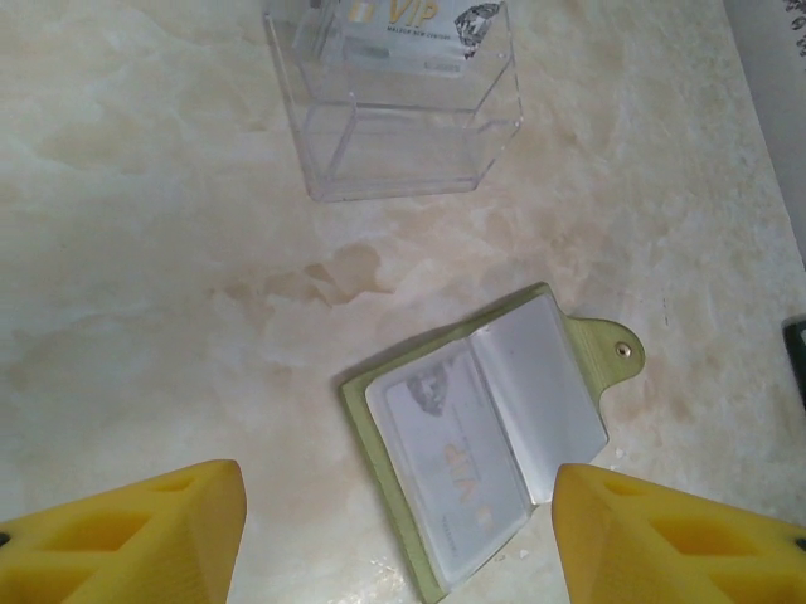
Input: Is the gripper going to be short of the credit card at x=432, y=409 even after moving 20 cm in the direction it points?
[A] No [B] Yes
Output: A
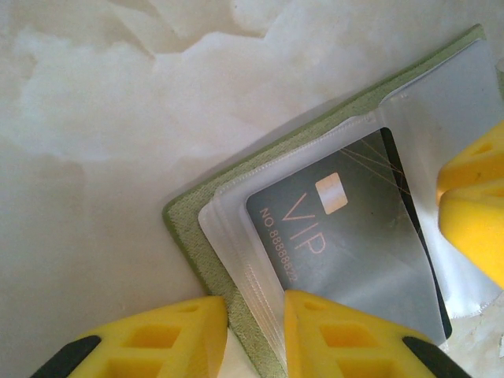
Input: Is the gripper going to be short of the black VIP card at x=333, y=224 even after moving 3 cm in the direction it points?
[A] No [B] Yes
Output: A
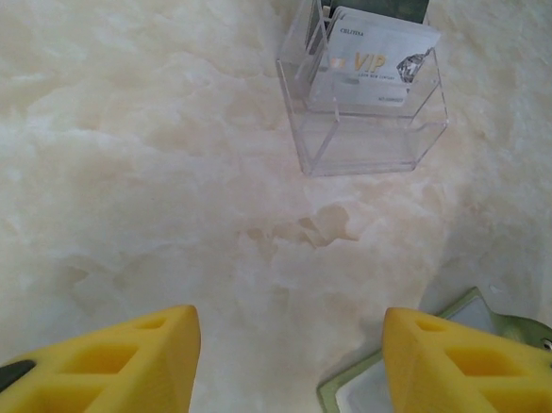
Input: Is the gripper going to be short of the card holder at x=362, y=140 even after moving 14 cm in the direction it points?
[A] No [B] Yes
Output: B
